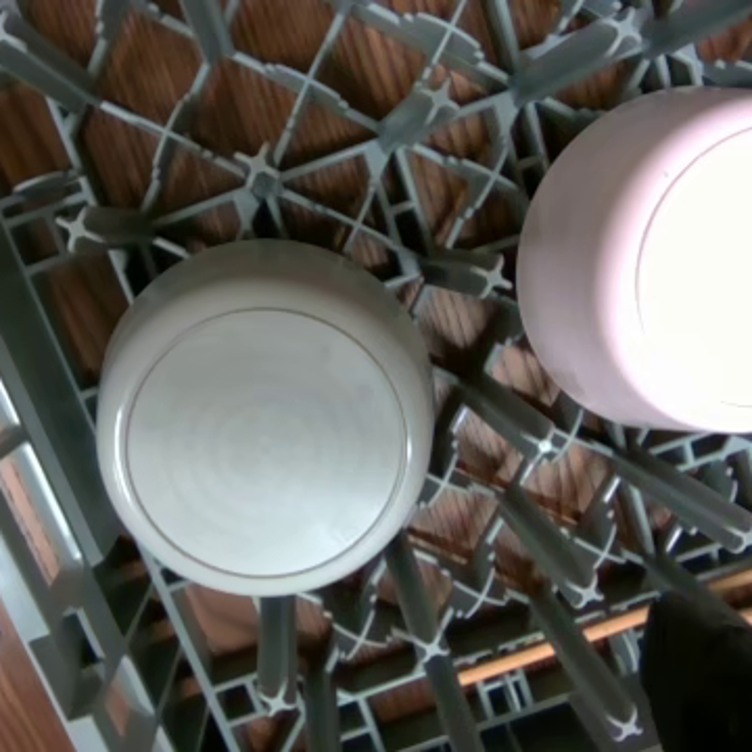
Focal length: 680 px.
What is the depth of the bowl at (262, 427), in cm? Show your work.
Real size ≈ 9.6 cm
Edge pixels: (103, 386), (431, 451)
Size in pixels = √((431 − 103)² + (451 − 386)²) = 334 px
Distance from the camera = focal length × real size / size in pixels = 680 × 9.6 / 334 = 19.5 cm
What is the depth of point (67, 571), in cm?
23.3
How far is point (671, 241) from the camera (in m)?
0.188
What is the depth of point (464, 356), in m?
0.285
